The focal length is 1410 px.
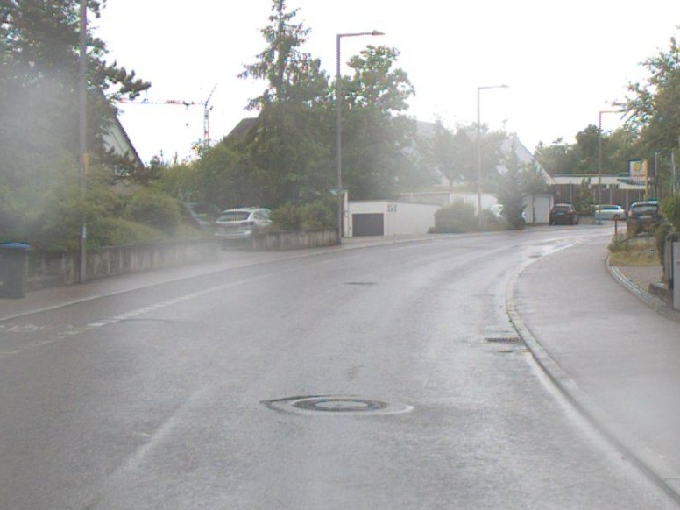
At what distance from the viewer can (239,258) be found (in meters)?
44.0

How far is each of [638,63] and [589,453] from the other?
14.3m

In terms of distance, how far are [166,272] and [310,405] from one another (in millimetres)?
24206

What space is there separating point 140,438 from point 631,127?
1485 cm

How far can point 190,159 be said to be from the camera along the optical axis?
217ft

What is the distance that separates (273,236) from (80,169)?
723 inches

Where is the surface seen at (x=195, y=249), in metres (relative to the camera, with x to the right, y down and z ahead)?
(-4.05, -0.16, 39.66)

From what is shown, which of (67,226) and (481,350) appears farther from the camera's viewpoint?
(67,226)

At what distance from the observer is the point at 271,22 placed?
194 feet

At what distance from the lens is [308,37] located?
59.4 meters

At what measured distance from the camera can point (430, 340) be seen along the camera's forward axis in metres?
19.1

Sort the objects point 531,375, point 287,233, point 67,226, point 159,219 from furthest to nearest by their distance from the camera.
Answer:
point 287,233 > point 159,219 > point 67,226 > point 531,375

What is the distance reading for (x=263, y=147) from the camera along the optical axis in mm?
58538

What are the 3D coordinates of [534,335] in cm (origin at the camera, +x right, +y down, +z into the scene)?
(265, 105, 1934)

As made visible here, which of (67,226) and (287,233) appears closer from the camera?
(67,226)

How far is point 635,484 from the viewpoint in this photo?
29.0 ft

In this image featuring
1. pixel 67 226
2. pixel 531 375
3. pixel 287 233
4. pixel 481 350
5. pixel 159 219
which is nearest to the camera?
pixel 531 375

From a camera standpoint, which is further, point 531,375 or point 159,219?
point 159,219

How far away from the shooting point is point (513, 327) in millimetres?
21450

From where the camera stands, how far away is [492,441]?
1057 centimetres

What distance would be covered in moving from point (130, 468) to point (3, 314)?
13.4m

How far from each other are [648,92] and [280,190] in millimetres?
36290

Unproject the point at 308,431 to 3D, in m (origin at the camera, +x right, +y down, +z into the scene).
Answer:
(-0.25, 1.29, 10.92)
